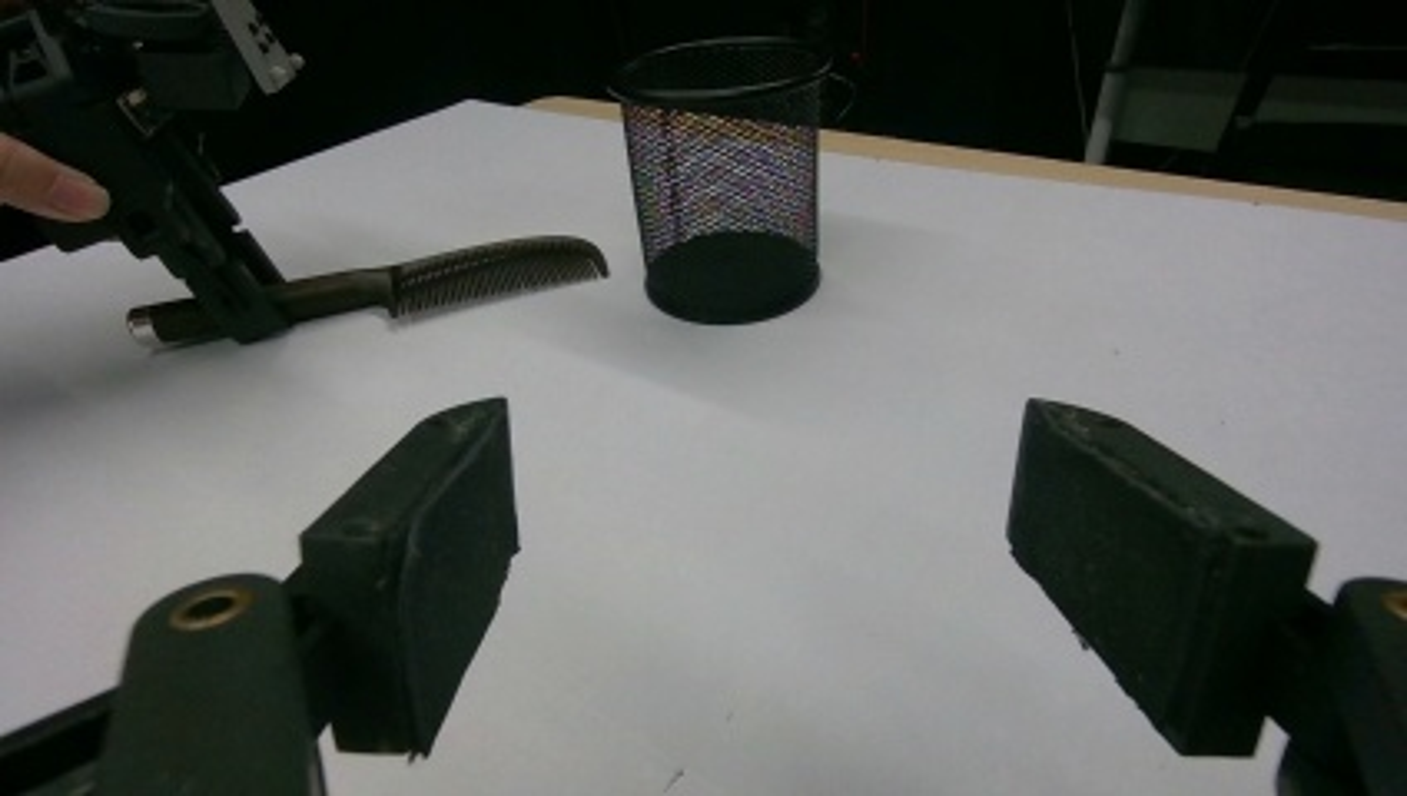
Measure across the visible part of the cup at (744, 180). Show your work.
True size ≈ 7.6 cm
Opposite edges: (632, 180), (817, 180)
Size in pixels = 817 - 632 = 185 px
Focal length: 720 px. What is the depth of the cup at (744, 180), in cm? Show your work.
Distance from the camera = focal length * true size / size in pixels = 720 * 7.6 / 185 = 29.6 cm
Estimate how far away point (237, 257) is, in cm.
32.2
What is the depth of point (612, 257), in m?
0.379
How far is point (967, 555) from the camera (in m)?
0.207
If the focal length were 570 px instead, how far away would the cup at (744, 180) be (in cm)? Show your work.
Distance from the camera = focal length * true size / size in pixels = 570 * 7.6 / 185 = 23.4 cm
